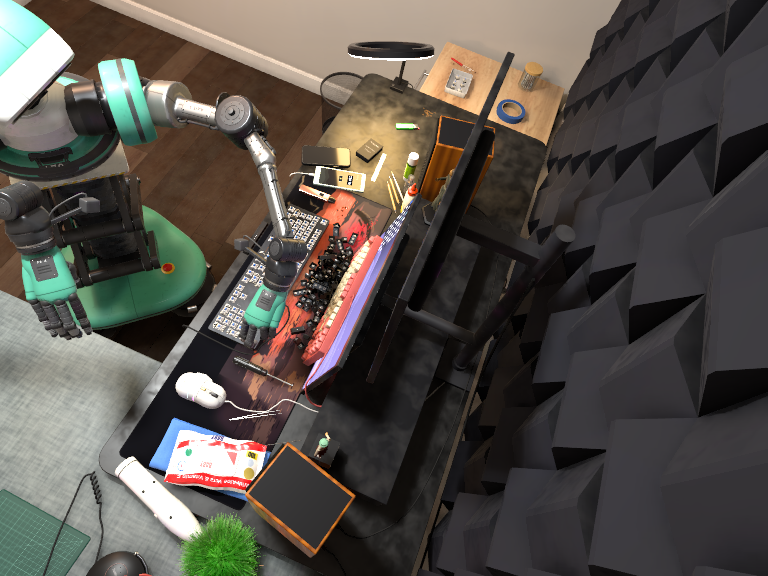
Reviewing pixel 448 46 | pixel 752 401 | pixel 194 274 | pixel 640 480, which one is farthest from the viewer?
pixel 448 46

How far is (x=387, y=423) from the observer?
45.49 inches

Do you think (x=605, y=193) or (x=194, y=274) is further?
(x=194, y=274)

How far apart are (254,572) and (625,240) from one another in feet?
3.041

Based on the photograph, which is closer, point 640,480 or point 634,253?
point 640,480

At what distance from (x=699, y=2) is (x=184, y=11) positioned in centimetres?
258.8

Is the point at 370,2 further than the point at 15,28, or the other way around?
the point at 370,2

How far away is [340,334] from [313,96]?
6.649ft

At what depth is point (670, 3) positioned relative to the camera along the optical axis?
1175mm

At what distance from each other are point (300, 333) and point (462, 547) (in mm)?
624

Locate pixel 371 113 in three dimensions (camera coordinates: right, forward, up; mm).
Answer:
(-42, 1739, 593)

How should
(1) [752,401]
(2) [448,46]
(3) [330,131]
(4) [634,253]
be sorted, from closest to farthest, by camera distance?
(1) [752,401] → (4) [634,253] → (3) [330,131] → (2) [448,46]

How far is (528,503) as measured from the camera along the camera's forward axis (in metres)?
0.749

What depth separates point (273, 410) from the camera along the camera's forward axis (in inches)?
47.68

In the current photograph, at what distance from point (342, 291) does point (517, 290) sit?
482mm

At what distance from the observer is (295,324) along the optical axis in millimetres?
1324

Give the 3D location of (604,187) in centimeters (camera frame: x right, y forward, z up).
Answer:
(46.8, 108.6, 21.3)

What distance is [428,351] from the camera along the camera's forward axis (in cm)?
125.6

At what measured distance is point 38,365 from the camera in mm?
1207

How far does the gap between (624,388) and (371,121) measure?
1348 mm

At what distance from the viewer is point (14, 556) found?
1.023 m

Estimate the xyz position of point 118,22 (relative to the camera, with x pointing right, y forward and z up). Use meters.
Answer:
(-1.469, 2.833, 1.469)

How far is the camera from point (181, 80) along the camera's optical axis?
269.8 centimetres
